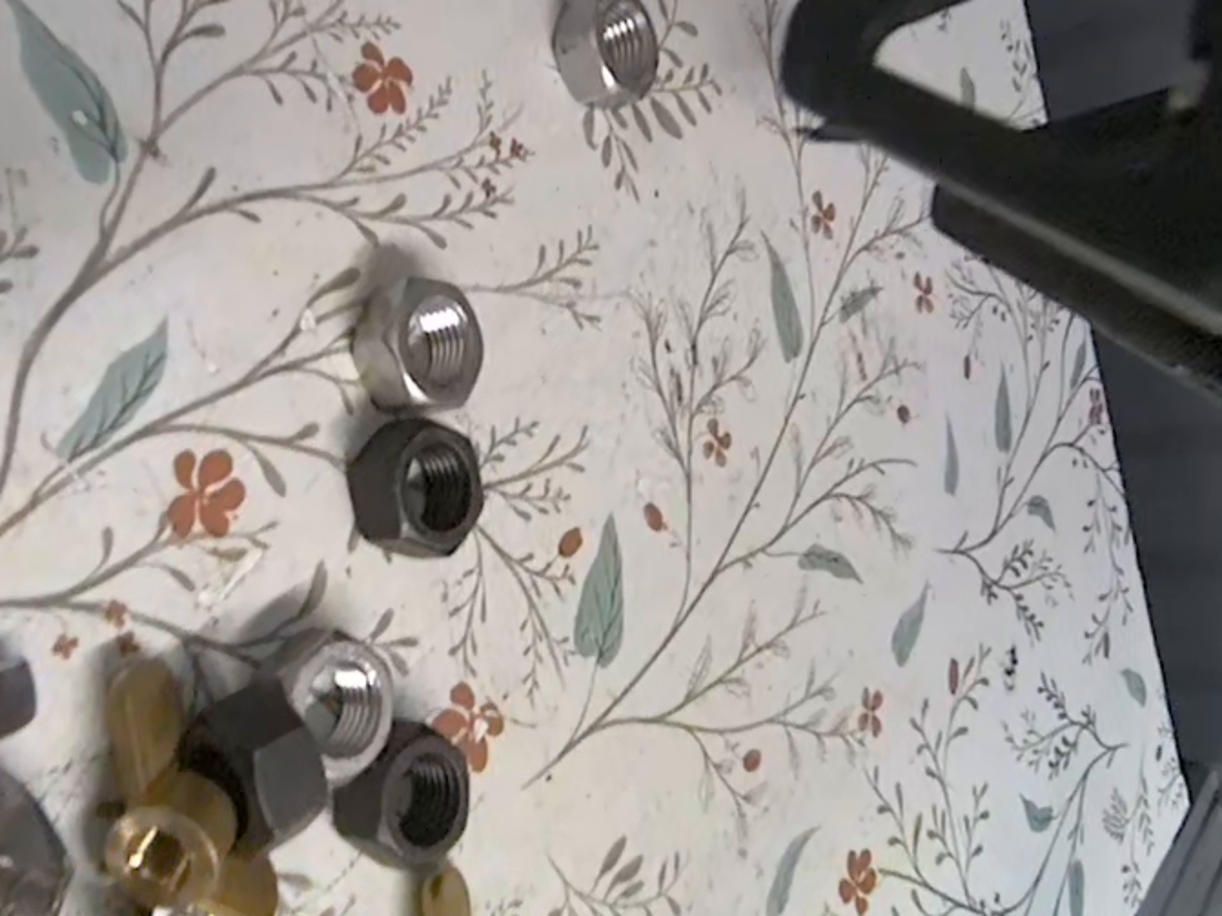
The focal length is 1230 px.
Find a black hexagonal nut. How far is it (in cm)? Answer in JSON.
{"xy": [421, 488], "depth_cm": 24.8}
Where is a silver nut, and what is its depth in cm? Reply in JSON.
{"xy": [421, 345], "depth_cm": 25.0}
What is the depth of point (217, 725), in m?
0.20
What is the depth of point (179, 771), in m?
0.20
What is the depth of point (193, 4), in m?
0.22
